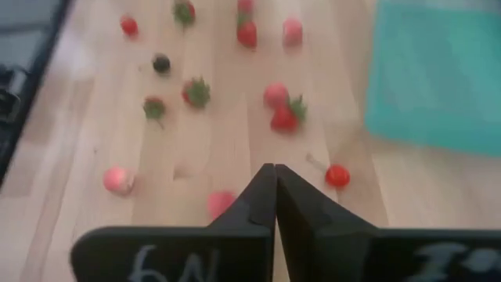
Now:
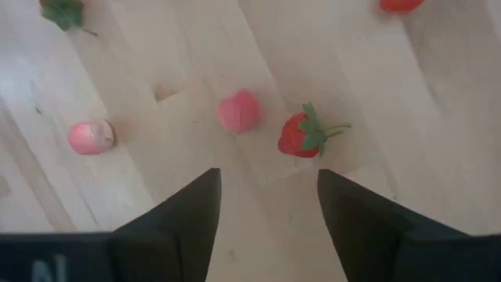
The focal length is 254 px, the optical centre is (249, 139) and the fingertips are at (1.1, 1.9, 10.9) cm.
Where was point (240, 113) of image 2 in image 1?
[221, 202]
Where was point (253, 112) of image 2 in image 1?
[229, 205]
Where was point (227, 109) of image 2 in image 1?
[214, 197]
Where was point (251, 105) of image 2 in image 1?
[230, 201]
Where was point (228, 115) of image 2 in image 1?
[213, 201]
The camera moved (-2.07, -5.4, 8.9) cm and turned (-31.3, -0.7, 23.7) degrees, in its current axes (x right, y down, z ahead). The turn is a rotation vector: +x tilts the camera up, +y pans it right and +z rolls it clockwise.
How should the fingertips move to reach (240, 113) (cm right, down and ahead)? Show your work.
Match in image 1: (221, 202)
Lens distortion: small
Corrected for the turn = (221, 202) rotated by (31.3, 0.7, -23.7) degrees = (223, 69)
Shift in y = 69 - 113 = -44 px
Pixels from centre = 69 - 139 = -70 px
Depth = (focal length * move down - pixels from centre * move ahead) / shift = (254 * (-5.4) - (-70) * 8.9) / (-44) = (-1371.6 - (-623)) / (-44) = -748.6 / (-44) = 17.0 cm
Right of the camera = (x - centre x) * depth / focal length = (240 - 249) * 17.0 / 254 = -0.6 cm
Down from the camera = (y - centre y) * depth / focal length = (113 - 139) * 17.0 / 254 = -1.7 cm
Offset = (right, down, depth) - fingertips = (-0.6, -1.7, 17.0) - (1.1, 1.9, 10.9) = (-1.7, -3.6, 6.1) cm
Between the fingers? no
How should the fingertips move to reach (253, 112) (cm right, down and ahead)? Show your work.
Match in image 1: (229, 205)
Lens distortion: small
Corrected for the turn = (229, 205) rotated by (31.3, 0.7, -23.7) degrees = (231, 69)
Shift in y = 69 - 112 = -43 px
Pixels from centre = 69 - 139 = -70 px
Depth = (focal length * move down - pixels from centre * move ahead) / shift = (254 * (-5.4) - (-70) * 8.9) / (-43) = (-1371.6 - (-623)) / (-43) = -748.6 / (-43) = 17.4 cm
Right of the camera = (x - centre x) * depth / focal length = (253 - 249) * 17.4 / 254 = 0.3 cm
Down from the camera = (y - centre y) * depth / focal length = (112 - 139) * 17.4 / 254 = -1.8 cm
Offset = (right, down, depth) - fingertips = (0.3, -1.8, 17.4) - (1.1, 1.9, 10.9) = (-0.8, -3.7, 6.5) cm
Between the fingers? no
